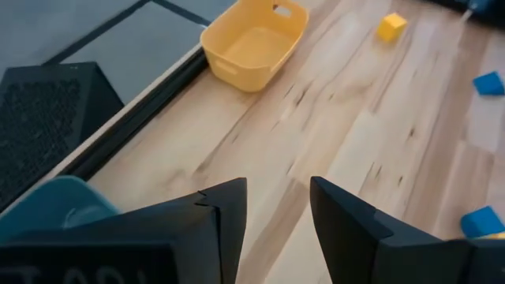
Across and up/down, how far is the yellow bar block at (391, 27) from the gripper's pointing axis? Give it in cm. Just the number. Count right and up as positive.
[21.2, 9.5]
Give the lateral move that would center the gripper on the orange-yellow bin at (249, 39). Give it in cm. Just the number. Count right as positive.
-2.0
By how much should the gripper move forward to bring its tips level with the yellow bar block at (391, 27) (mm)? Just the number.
359
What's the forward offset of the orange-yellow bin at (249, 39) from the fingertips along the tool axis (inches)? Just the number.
13.9
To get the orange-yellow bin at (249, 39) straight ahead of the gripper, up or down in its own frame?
up
